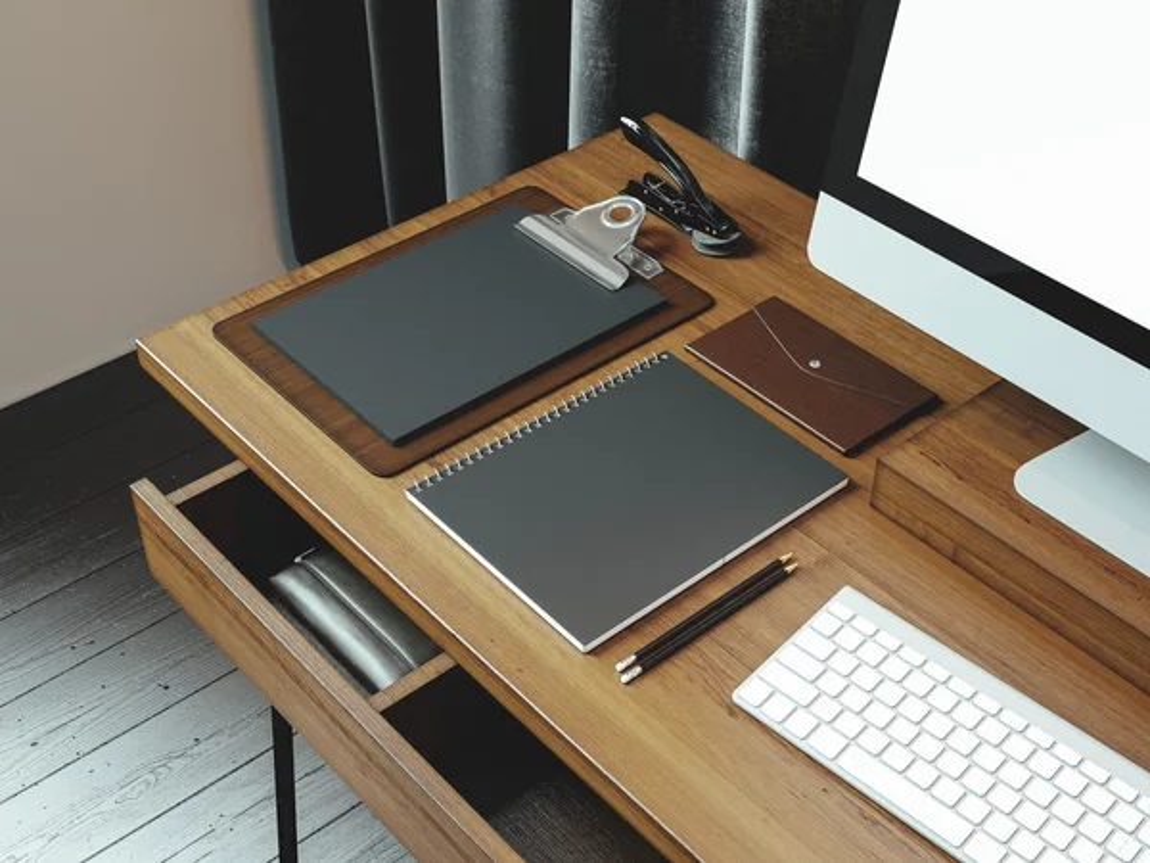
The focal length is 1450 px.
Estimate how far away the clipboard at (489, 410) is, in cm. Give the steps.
Edges: (213, 331), (712, 299)
Physical size ≈ 37.8 cm
Size in pixels = sqrt((712 - 213)^2 + (331 - 299)^2) = 500 px
Distance from the camera = focal length * physical size / size in pixels = 1450 * 37.8 / 500 = 109.6 cm
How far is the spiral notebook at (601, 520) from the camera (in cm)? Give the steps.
Edges: (409, 498), (845, 476)
Physical size ≈ 29.9 cm
Size in pixels = sqrt((845 - 409)^2 + (498 - 476)^2) = 437 px
Distance from the camera = focal length * physical size / size in pixels = 1450 * 29.9 / 437 = 99.2 cm
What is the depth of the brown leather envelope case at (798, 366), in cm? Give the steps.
Edges: (688, 344), (939, 404)
Physical size ≈ 19.6 cm
Size in pixels = sqrt((939 - 688)^2 + (404 - 344)^2) = 258 px
Distance from the camera = focal length * physical size / size in pixels = 1450 * 19.6 / 258 = 110.2 cm
